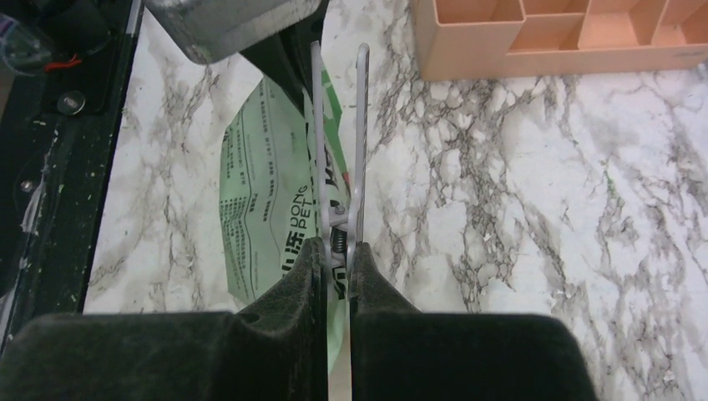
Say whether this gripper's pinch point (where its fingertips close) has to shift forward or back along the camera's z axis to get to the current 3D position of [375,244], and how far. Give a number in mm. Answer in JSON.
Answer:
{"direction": "forward", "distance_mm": 217}

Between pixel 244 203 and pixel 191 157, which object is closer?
pixel 244 203

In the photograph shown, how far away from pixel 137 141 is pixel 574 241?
0.478 metres

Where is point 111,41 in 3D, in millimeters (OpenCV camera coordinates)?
(-290, -191, 424)

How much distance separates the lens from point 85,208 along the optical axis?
0.377 m

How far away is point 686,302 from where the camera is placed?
1.156 feet

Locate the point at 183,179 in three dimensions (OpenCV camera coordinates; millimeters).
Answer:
(-185, -25, 385)

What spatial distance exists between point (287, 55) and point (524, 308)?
31.4 centimetres

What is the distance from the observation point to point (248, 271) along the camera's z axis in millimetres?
276

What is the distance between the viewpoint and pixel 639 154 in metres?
0.393

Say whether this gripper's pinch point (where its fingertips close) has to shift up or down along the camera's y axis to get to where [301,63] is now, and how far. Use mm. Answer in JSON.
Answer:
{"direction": "up", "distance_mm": 94}

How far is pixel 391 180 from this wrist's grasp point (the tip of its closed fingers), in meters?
0.243

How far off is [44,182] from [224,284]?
0.228 metres

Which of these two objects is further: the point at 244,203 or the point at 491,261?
the point at 491,261

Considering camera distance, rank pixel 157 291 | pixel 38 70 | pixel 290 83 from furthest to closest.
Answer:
pixel 38 70 → pixel 157 291 → pixel 290 83

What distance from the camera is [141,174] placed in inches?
15.22

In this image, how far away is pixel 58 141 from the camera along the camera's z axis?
0.395m

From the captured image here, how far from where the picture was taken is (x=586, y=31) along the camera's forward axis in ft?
1.330

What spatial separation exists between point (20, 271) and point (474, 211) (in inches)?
18.13

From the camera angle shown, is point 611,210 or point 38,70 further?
point 38,70

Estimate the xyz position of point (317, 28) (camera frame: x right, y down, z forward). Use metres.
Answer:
(-0.019, -0.088, 0.182)

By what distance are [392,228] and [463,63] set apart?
0.194 metres

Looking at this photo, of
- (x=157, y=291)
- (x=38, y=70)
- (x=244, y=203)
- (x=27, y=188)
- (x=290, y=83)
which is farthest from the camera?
(x=38, y=70)

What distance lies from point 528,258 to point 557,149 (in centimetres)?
12.7

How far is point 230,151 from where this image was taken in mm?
303

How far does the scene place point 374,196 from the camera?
380 mm

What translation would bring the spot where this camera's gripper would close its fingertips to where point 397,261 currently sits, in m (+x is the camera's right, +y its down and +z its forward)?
(0.047, 0.039, 0.213)
